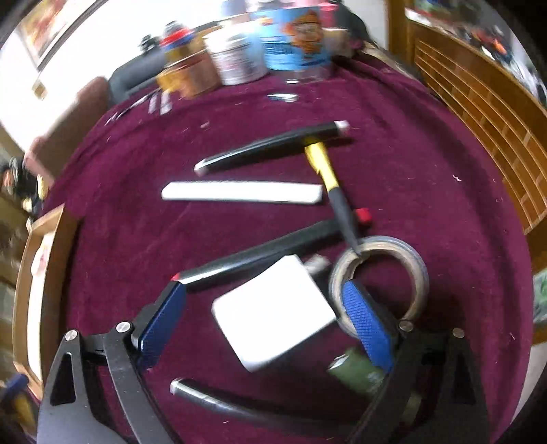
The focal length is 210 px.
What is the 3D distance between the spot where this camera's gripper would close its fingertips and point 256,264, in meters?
0.013

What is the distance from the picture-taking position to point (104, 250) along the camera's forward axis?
0.190 m

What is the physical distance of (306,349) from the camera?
0.363 ft

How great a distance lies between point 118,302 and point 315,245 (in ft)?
0.597

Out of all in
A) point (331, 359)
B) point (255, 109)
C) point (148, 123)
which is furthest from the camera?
point (148, 123)

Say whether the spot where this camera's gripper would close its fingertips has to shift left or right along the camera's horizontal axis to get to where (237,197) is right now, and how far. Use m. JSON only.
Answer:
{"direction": "left", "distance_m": 0.021}

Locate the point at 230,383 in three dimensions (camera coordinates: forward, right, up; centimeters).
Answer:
(10.8, -2.1, -10.5)

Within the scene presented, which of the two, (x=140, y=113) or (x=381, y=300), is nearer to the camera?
(x=381, y=300)

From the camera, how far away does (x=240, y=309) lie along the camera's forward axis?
4.28 inches

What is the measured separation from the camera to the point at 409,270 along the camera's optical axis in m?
0.116

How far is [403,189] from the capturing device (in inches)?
5.73

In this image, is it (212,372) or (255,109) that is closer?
(212,372)

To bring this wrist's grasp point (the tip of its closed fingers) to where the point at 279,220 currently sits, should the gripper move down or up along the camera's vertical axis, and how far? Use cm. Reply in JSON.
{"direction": "up", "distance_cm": 3.9}

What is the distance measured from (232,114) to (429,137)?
243mm

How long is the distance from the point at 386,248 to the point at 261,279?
79 mm

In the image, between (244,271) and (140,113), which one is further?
(140,113)

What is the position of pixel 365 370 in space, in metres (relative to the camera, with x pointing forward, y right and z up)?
(0.086, 0.057, -0.082)

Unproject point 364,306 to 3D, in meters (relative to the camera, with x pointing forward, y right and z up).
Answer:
(0.082, 0.046, -0.037)

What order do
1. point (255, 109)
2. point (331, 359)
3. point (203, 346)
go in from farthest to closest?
point (255, 109) > point (203, 346) > point (331, 359)

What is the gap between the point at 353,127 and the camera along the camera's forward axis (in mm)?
191

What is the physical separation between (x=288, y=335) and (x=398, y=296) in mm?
78

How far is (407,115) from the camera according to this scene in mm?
179

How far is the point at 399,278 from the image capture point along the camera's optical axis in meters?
0.116

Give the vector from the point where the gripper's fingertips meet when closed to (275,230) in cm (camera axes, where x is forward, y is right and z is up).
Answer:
(2.6, 0.8, 3.1)

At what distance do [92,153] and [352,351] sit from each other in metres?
0.559

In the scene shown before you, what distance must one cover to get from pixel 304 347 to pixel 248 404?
2.10 inches

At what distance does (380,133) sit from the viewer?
0.179 m
